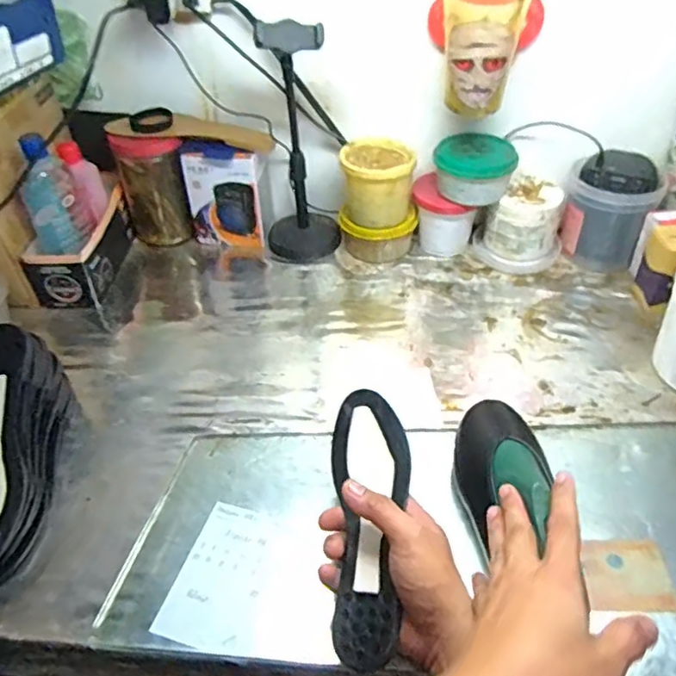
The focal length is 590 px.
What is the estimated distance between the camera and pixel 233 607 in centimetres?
51.0

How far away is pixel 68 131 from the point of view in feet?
2.735

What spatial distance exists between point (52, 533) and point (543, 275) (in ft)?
2.248

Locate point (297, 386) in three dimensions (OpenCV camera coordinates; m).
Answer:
(-0.047, 0.056, 0.697)

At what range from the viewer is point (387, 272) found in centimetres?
86.2

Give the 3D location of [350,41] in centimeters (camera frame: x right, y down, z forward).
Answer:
(2.4, -55.8, 109.8)

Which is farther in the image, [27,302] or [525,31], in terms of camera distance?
[27,302]

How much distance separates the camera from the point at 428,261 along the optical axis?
88.5 centimetres

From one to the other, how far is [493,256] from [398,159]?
207 mm

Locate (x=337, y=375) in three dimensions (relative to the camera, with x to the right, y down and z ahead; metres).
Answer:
(0.000, 0.044, 0.707)

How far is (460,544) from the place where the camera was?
0.532 m

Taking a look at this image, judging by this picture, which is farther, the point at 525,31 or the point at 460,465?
the point at 525,31

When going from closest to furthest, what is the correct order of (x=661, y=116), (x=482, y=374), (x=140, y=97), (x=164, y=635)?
(x=164, y=635)
(x=482, y=374)
(x=661, y=116)
(x=140, y=97)

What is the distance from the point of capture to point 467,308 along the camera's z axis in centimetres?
78.5

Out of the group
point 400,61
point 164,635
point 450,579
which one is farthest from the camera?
point 400,61

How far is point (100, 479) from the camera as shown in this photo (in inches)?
23.72

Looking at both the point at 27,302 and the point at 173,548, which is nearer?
the point at 173,548

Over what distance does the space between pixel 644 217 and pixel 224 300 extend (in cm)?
61.2

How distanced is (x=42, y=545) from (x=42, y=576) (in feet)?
0.103

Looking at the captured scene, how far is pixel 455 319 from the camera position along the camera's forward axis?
2.535 feet

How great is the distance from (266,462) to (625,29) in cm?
69.8

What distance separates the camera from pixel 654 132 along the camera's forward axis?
79.7 centimetres

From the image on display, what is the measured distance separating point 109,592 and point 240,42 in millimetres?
680
